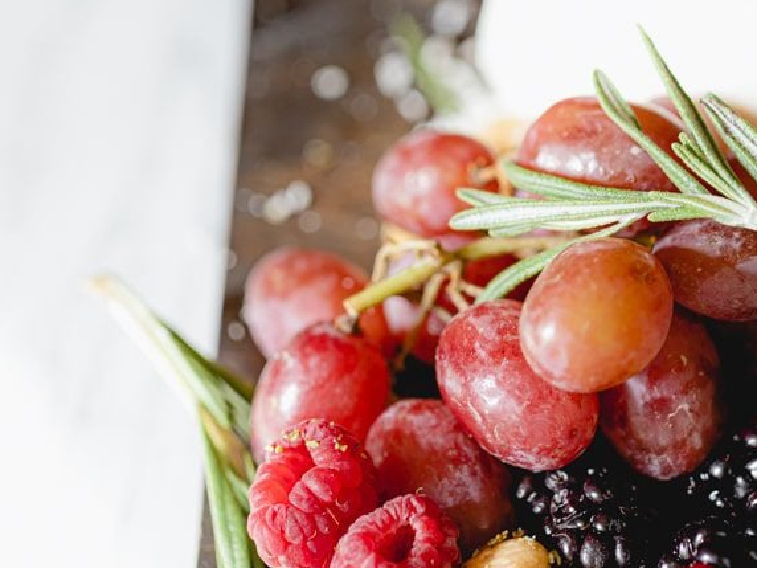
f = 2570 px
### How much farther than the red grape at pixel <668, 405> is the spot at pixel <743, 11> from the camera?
~0.054 m

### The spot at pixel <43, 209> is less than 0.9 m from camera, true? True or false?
True

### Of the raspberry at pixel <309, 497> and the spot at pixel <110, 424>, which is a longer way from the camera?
The spot at pixel <110, 424>

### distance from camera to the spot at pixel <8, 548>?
~0.418 m

